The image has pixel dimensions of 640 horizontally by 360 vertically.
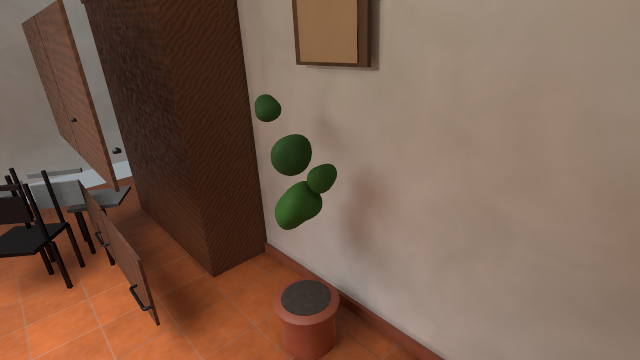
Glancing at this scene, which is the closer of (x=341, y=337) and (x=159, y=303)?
(x=341, y=337)

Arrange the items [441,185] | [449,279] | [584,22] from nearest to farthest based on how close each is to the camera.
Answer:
1. [584,22]
2. [441,185]
3. [449,279]

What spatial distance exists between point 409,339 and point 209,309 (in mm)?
1456

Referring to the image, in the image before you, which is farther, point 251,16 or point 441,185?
point 251,16

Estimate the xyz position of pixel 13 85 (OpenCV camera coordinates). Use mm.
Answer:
(-4239, -1307, 4778)

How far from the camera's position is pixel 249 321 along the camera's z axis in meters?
2.46

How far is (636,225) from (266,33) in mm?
2161

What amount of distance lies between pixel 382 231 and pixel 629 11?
1.43m

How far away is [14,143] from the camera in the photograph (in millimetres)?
4941

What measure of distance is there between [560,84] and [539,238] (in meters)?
0.61

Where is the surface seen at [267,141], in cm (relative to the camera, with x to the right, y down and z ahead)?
(-41.3, -30.3, 271.8)

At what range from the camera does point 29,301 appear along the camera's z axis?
277.5cm

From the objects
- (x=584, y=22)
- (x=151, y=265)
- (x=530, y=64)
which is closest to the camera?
(x=584, y=22)

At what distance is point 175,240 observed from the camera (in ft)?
11.48

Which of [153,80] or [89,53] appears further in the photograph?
[89,53]

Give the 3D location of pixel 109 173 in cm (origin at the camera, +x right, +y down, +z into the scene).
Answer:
(-108.8, -3.4, 178.7)

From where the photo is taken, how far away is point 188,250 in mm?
3255

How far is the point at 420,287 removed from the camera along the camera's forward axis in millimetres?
1981

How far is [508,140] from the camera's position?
1.39 metres

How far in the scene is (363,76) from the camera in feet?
6.00

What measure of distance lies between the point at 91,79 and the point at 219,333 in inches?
192.59

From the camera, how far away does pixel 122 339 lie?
7.780 feet

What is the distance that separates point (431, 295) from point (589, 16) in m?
1.46
